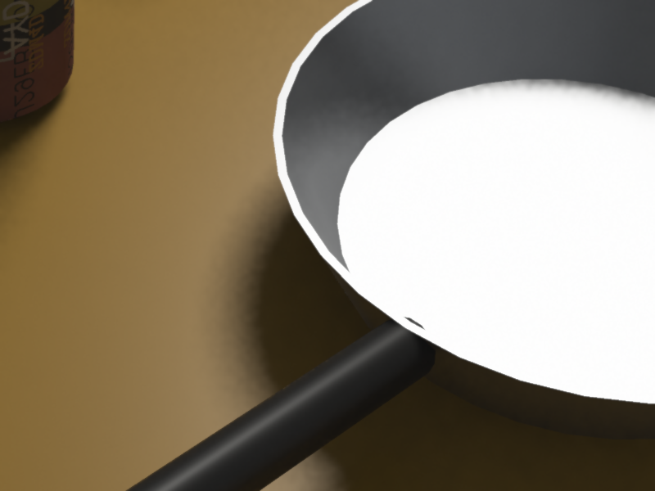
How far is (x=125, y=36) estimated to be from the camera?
2.830ft

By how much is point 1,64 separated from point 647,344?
0.26 meters

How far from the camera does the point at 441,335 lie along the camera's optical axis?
751mm

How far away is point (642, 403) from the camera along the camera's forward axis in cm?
68.2

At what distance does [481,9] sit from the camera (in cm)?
84.8

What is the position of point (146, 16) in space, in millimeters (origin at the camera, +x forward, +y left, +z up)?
(873, 74, 93)

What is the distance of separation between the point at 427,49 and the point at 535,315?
0.13 m

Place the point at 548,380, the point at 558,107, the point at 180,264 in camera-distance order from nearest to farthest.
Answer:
1. the point at 548,380
2. the point at 180,264
3. the point at 558,107

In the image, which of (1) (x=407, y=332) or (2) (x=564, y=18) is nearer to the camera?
(1) (x=407, y=332)

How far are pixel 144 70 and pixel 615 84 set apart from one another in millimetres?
189

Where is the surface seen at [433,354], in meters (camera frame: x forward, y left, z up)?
(0.698, -0.035, -0.036)

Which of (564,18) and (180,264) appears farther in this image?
(564,18)

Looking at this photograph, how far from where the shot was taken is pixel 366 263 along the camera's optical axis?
77.4 centimetres

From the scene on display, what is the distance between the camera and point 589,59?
0.86 m

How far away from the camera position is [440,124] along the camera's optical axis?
2.738 feet

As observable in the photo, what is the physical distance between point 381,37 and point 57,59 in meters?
0.12

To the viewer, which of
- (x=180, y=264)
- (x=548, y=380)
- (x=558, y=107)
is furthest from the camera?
(x=558, y=107)

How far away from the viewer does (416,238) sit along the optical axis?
2.578ft

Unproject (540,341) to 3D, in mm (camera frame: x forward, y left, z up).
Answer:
(753, -75, -34)

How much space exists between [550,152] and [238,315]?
0.15 metres

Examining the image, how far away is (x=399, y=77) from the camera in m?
0.83

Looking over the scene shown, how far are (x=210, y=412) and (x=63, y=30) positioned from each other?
17.3cm
